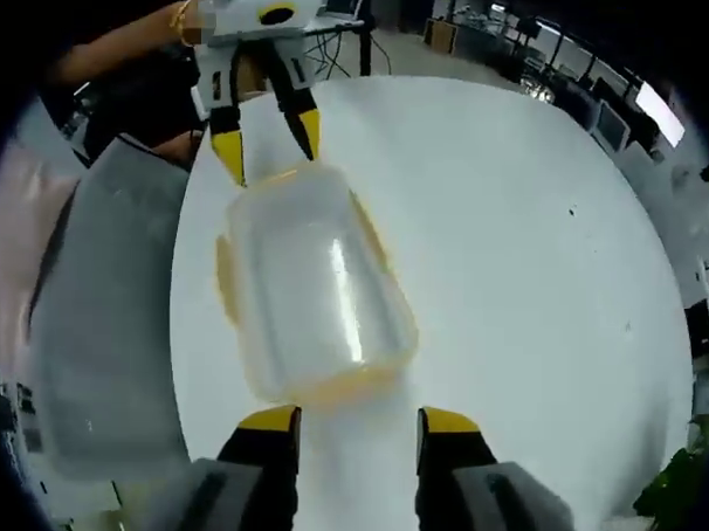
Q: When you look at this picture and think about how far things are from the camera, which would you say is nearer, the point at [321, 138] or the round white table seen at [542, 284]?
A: the round white table seen at [542, 284]
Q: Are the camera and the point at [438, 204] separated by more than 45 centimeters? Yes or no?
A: no
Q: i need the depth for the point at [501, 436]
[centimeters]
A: 15.9 centimeters
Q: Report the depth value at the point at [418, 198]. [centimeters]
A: 28.1 centimeters
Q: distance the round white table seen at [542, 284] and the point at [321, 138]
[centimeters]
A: 36.7 centimeters
